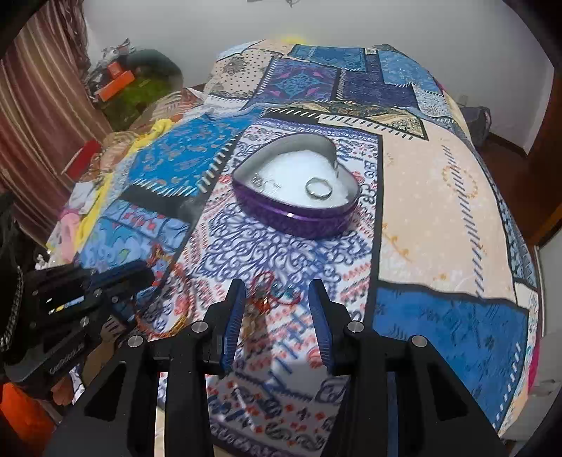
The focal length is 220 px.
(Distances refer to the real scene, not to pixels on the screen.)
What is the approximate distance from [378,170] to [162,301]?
0.239 meters

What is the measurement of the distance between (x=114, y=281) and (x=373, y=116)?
34.9cm

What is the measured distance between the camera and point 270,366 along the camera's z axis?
0.112m

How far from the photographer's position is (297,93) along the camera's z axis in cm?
43.1

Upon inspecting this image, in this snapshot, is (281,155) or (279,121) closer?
(281,155)

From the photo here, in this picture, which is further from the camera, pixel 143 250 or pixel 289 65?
pixel 289 65

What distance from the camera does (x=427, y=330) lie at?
103mm

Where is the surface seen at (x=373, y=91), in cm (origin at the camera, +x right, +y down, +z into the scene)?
(25.1, -35.7, 42.2)

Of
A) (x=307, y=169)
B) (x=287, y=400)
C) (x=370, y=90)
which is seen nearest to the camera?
(x=287, y=400)

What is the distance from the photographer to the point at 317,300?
10.0 centimetres

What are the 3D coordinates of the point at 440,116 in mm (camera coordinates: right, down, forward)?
(381, -264, 332)

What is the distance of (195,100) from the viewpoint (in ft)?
2.778

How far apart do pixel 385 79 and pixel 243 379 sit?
69.6cm

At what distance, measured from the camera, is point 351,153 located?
0.711ft

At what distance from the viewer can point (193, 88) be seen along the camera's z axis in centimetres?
82.1

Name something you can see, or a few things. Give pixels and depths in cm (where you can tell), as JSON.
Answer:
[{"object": "bracelet", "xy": [176, 311]}, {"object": "silver ring", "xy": [318, 188]}, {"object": "patchwork bedspread", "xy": [422, 197], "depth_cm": 17.6}, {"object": "striped curtain", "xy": [39, 116]}, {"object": "purple heart-shaped tin", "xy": [302, 223], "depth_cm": 15.2}]

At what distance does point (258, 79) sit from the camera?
0.480 meters

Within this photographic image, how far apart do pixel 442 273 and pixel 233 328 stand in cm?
15.6
